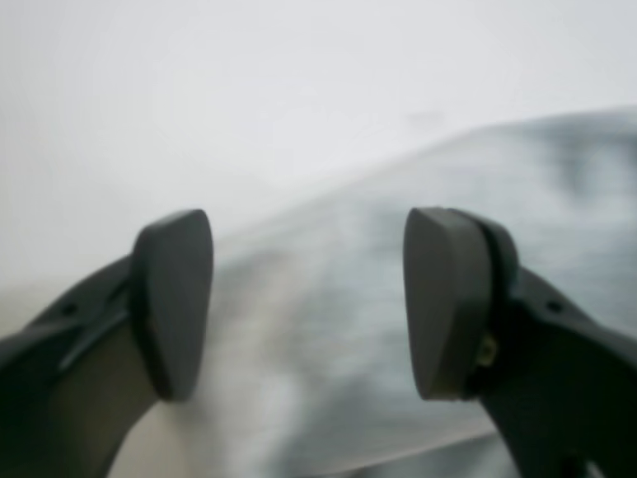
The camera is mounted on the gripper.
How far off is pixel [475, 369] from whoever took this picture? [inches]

~3.3 inches

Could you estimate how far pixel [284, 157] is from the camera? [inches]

~7.9 inches

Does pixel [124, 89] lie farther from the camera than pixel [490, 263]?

Yep

